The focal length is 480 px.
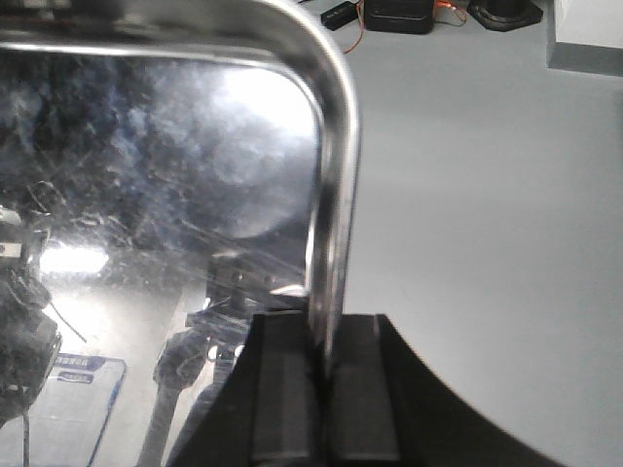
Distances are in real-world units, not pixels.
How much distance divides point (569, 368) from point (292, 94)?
4.118ft

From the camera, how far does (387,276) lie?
1486 mm

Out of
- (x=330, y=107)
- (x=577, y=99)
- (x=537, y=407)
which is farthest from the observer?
(x=577, y=99)

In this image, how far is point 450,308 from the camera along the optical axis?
4.148 ft

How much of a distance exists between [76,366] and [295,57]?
0.420ft

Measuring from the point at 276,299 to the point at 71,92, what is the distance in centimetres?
10.4

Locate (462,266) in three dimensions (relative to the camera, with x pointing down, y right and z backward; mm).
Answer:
(134, 418, -1329)

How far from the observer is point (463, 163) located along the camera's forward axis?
5.081 feet

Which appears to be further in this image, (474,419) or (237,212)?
(237,212)

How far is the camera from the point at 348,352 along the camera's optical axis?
101mm

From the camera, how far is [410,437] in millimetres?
75

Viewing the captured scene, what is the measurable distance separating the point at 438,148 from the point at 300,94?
152.2cm

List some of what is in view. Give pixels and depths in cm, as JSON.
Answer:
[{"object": "silver tray", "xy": [165, 175], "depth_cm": 17.0}]

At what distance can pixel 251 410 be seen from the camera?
83 mm

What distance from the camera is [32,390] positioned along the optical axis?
0.571ft

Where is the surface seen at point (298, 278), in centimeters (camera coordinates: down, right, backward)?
(2.1, -0.4, -16.4)

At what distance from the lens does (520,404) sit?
107.8 centimetres

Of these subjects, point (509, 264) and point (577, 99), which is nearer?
point (509, 264)
